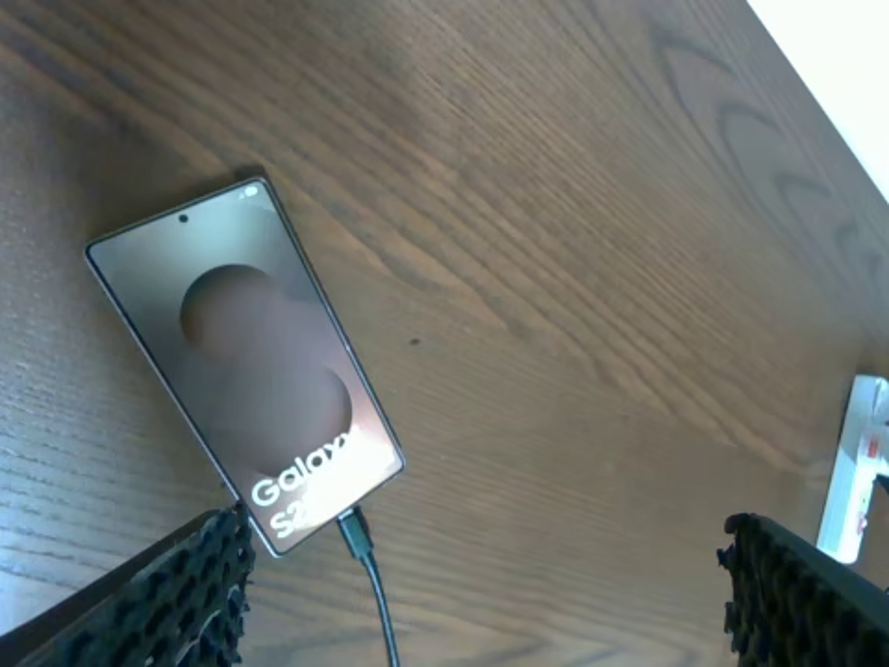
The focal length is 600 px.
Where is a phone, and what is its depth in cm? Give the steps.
Pixel: (206, 275)
Edge pixels: (171, 209), (349, 507)
Size in pixels = √((349 − 171)² + (507 − 209)²) = 347 px
Actual size ≈ 15.9 cm
Distance = focal length × actual size / size in pixels = 600 × 15.9 / 347 = 27.5 cm
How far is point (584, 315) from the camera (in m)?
0.41
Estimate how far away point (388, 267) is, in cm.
31.7
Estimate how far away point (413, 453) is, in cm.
33.5
